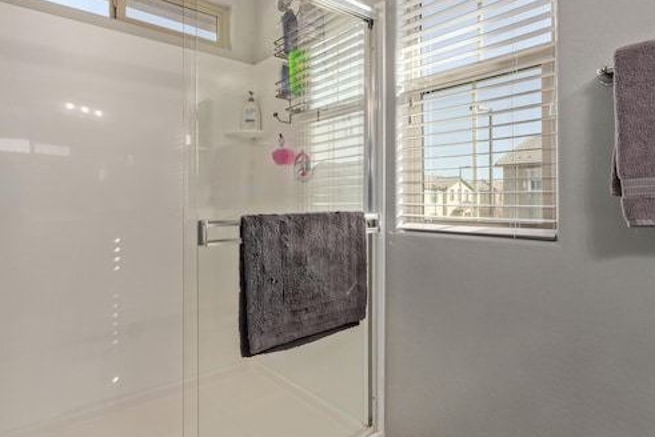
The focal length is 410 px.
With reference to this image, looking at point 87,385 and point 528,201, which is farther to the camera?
point 87,385

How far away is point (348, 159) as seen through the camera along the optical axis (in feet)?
5.56

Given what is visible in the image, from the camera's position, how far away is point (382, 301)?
1.77m

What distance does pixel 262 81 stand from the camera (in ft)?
5.02

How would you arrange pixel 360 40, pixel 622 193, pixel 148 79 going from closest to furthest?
pixel 622 193 < pixel 360 40 < pixel 148 79

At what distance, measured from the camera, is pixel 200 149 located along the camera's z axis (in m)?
1.40

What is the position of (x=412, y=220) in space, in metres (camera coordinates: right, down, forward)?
(0.35, 0.00, 1.70)

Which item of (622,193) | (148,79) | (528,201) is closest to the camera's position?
(622,193)

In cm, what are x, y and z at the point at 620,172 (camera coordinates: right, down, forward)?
(72, -12, 102)

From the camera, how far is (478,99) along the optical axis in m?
1.45

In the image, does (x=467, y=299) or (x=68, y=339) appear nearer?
(x=467, y=299)

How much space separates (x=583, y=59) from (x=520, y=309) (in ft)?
2.56

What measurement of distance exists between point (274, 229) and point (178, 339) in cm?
124

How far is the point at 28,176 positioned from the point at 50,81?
434 millimetres

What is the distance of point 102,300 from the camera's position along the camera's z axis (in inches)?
78.1

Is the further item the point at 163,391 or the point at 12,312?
the point at 163,391

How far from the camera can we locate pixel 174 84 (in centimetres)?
212

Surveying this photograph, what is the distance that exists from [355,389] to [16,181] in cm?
171

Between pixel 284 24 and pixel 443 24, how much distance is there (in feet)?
1.99

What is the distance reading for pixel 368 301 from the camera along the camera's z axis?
5.79 feet

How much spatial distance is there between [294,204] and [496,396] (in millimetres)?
957

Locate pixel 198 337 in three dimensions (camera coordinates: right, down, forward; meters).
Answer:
(-0.45, 0.41, 1.45)

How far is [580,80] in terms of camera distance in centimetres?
117
